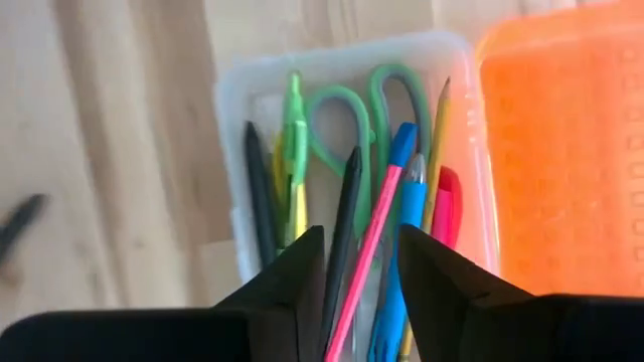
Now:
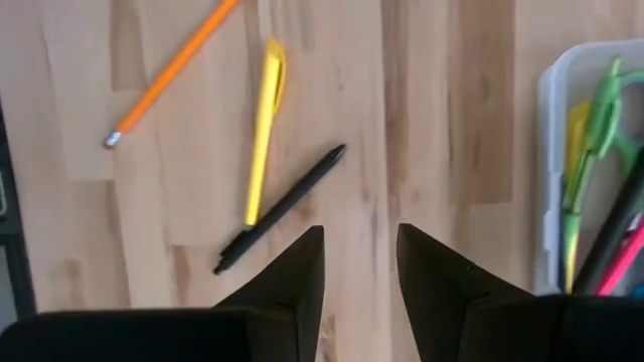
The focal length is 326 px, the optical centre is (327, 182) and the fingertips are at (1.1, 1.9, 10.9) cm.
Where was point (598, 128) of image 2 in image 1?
[289, 152]
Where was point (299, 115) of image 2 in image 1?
out of view
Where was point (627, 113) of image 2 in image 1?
[326, 131]
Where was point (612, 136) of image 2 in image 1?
[303, 159]
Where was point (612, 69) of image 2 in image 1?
[293, 87]
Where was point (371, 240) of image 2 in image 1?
[95, 303]
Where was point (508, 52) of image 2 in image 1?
[208, 73]
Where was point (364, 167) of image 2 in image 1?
[73, 217]
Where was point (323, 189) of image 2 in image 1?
[26, 248]
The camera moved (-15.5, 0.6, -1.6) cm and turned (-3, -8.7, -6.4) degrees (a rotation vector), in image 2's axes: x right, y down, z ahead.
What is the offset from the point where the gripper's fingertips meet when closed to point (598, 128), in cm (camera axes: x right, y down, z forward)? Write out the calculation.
Same point in image 1: (289, 152)
Lens distortion: small
With the camera's turn undone = (289, 152) rotated by (3, 8.7, 6.4) degrees = (343, 134)
Disparity in x = 343 - 598 = -255 px
Pixels from centre = 343 - 327 = 16 px
Depth = (focal length · move right - pixels from centre · move ahead) / disparity = (326 · (-15.5) - 16 · (-1.6)) / (-255) = (-5053 - (-25.6)) / (-255) = -5027.4 / (-255) = 19.7 cm
Right of the camera ≈ 16.6 cm
Down from the camera ≈ -3.3 cm
Offset = (right, down, depth) - fingertips = (16.6, -3.3, 19.7) - (1.1, 1.9, 10.9) = (15.5, -5.2, 8.8) cm
Between the fingers? no
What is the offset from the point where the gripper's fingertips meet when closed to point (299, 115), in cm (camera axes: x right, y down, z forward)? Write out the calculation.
Same point in image 1: out of view, so can't triangulate
Depth ≈ 24.1 cm
Right of the camera = (x - centre x) · depth / focal length = (299 - 327) · 24.1 / 326 = -2.1 cm
Down from the camera = (y - centre y) · depth / focal length = (115 - 182) · 24.1 / 326 = -5.0 cm
Offset = (right, down, depth) - fingertips = (-2.1, -5.0, 24.1) - (1.1, 1.9, 10.9) = (-3.2, -6.9, 13.2) cm
Between the fingers? no
